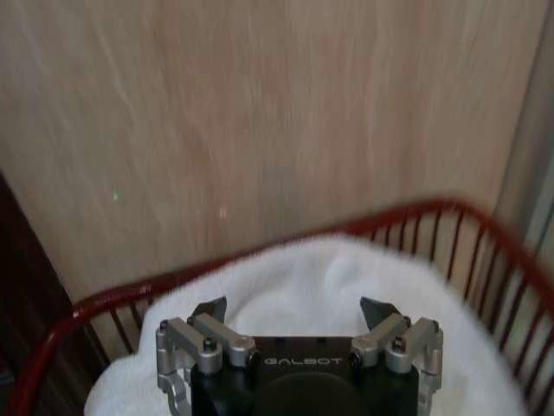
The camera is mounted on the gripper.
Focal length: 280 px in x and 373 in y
[request] Need depth of the spot at pixel column 407, row 57 from the camera. Report lengths in millimetres. Roughly is fine. Don't use digits.
[reply] two hundred sixty millimetres
[request] depth check: the spot at pixel column 106, row 46 vs the spot at pixel column 490, row 144, which is farther
[reply] the spot at pixel column 490, row 144
[request] Give the depth of the spot at pixel column 134, row 91 relative to the camera. Report lengths in millimetres. Roughly is fine. Don't use digits.
[reply] two hundred twenty-four millimetres
[request] Give the depth of the spot at pixel column 53, row 107 relative to the camera. Report lengths in millimetres. Roughly is fine. Don't use digits.
[reply] two hundred fifteen millimetres
[request] What's the depth to the spot at pixel column 45, row 172? Report lengths in millimetres. Roughly is fine. Don't use digits.
[reply] two hundred thirty-one millimetres
[request] At what distance from the camera does the spot at pixel column 342, row 64 appear? Report lengths in millimetres. Roughly is fine. Don't use digits.
[reply] two hundred fifty-one millimetres
